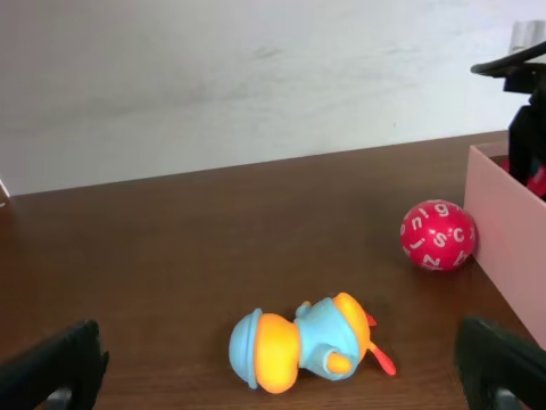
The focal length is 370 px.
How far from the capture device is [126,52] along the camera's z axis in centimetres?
57.5

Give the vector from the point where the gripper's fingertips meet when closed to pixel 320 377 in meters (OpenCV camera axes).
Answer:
(0.033, 0.092, 0.172)

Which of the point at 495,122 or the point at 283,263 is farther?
the point at 495,122

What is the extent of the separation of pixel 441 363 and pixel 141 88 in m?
0.563

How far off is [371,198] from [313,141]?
187 mm

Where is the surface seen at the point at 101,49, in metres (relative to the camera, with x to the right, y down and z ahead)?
(-0.264, -0.240, 0.576)

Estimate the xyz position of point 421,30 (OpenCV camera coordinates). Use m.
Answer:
(0.216, -0.254, 0.528)

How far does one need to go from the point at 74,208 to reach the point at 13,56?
0.259m

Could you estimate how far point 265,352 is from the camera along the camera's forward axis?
9.58 inches

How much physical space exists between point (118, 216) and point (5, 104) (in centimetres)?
30.2

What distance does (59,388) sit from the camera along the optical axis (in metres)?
0.078

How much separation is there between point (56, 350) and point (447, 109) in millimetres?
625

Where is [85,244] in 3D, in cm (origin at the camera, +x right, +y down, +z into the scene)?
(-25.0, 5.2, 49.9)

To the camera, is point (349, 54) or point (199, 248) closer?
point (199, 248)

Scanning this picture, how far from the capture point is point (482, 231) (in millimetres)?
322

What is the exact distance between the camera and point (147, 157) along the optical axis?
25.82 inches

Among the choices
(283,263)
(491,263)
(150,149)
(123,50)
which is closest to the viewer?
(491,263)

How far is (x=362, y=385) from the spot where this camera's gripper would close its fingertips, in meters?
0.196

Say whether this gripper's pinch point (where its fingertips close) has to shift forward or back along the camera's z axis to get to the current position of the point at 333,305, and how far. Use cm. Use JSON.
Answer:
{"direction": "forward", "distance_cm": 16.8}

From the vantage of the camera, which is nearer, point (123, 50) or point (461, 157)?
point (461, 157)

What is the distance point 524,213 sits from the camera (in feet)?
0.825

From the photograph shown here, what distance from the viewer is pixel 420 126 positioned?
596mm

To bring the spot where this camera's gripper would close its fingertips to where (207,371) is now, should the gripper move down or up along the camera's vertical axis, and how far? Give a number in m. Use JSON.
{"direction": "down", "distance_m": 0.096}

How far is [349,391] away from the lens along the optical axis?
25.4 centimetres

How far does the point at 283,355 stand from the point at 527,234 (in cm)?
19.0

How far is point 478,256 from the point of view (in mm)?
337

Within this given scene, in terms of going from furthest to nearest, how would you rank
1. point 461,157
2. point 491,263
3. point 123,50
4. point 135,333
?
point 123,50, point 461,157, point 135,333, point 491,263
